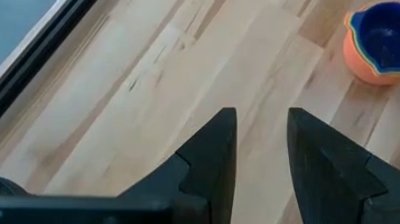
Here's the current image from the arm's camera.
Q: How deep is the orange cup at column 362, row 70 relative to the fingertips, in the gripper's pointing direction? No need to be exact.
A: 26 centimeters
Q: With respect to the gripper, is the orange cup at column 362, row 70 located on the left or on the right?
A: right
